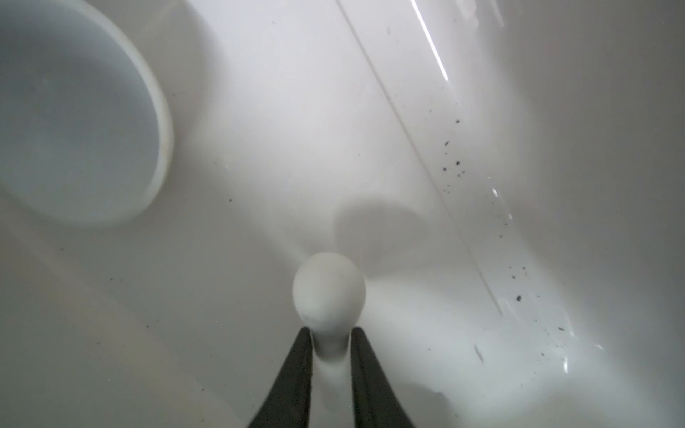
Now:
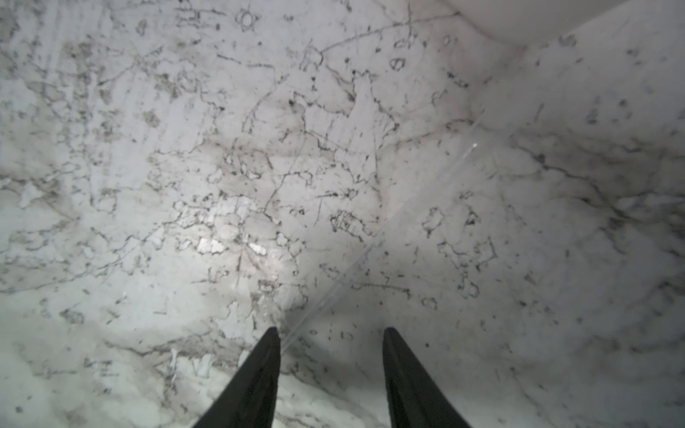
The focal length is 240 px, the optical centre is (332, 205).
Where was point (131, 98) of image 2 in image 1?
out of view
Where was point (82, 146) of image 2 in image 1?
out of view
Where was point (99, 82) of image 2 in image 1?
out of view
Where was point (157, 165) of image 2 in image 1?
out of view
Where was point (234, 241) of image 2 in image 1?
out of view
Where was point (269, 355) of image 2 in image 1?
on the gripper
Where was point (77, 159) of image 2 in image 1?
out of view
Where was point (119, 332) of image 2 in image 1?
out of view
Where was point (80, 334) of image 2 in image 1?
out of view
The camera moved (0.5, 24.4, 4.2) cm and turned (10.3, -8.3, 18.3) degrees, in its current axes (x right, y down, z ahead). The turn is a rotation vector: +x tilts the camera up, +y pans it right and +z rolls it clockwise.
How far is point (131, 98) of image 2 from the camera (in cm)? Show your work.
In image 1: out of view, so can't triangulate
Estimated depth: about 9.3 cm
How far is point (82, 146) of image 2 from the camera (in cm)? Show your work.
In image 1: out of view, so can't triangulate
Estimated depth: about 9.7 cm
